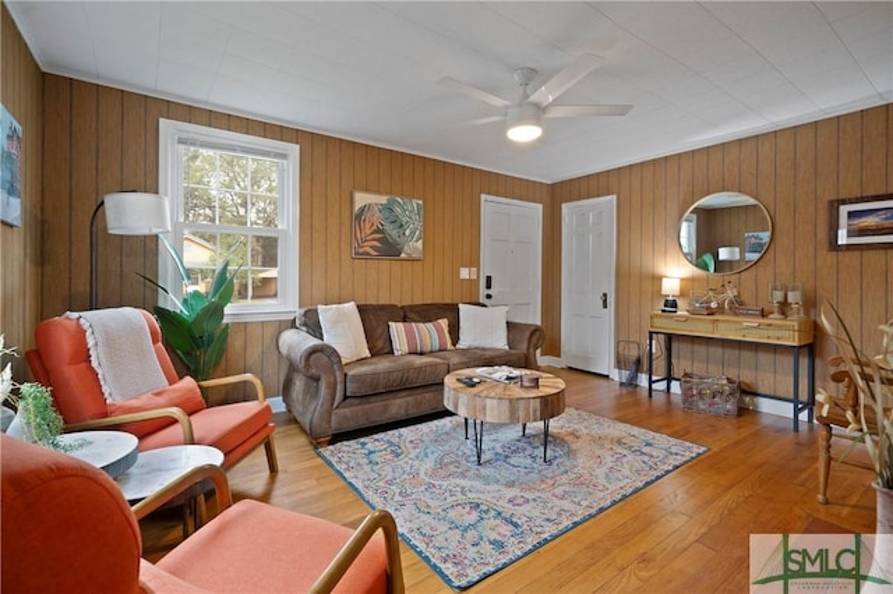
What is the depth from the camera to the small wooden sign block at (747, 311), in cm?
376.0
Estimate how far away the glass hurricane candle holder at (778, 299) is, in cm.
365.0
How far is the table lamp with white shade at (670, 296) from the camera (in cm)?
432.4
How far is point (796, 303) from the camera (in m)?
3.541
